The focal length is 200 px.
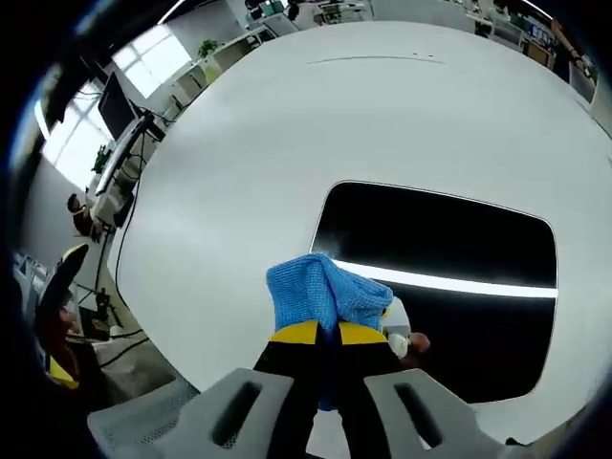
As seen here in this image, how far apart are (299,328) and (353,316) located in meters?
0.030

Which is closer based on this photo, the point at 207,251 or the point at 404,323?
the point at 404,323

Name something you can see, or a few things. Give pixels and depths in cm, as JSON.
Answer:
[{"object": "blue cleaning cloth", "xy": [321, 293], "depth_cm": 10.7}]

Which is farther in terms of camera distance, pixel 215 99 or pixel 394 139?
pixel 215 99

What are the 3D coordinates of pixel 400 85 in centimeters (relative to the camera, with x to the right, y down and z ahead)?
(11.7, -20.8, 21.0)

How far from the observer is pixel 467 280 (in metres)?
0.111

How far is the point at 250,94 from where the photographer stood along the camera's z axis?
316 millimetres

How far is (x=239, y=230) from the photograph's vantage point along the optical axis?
0.189m

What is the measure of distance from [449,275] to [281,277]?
0.374ft

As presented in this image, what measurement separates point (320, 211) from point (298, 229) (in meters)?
0.024

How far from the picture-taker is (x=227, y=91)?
378mm

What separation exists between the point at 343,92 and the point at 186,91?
4.343 meters

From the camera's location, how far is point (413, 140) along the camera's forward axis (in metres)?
0.170

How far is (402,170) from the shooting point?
16.2 cm

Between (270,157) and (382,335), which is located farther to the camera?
(270,157)

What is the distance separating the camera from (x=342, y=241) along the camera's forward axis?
0.495 feet

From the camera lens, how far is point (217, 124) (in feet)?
0.993

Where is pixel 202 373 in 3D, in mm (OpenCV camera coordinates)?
(-118, 144, 144)
